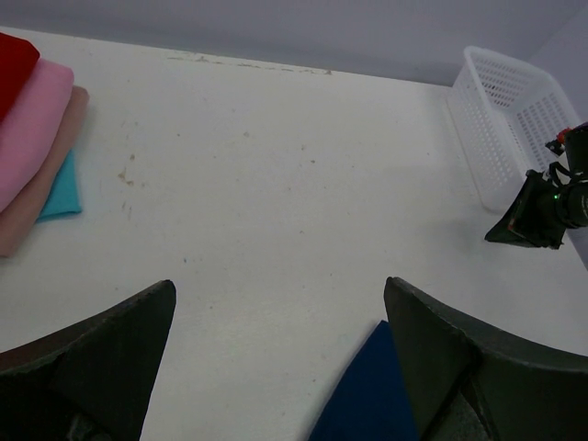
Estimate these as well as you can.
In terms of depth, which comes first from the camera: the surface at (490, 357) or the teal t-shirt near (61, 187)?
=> surface at (490, 357)
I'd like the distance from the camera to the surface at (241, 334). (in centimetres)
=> 40.4
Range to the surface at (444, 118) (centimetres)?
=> 73.5
